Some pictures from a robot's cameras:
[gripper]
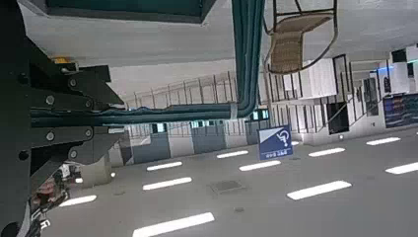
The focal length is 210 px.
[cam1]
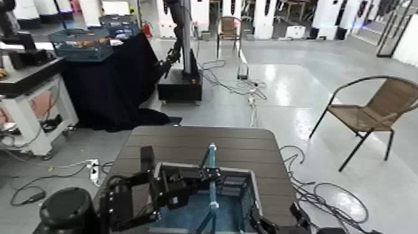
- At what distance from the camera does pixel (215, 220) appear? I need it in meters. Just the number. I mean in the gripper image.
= 3.36
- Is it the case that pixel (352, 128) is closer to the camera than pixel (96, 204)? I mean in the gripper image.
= No.
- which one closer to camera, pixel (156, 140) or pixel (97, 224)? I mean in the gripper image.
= pixel (97, 224)
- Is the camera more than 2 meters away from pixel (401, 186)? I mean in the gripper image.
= Yes.
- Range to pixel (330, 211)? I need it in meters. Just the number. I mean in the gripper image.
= 3.10
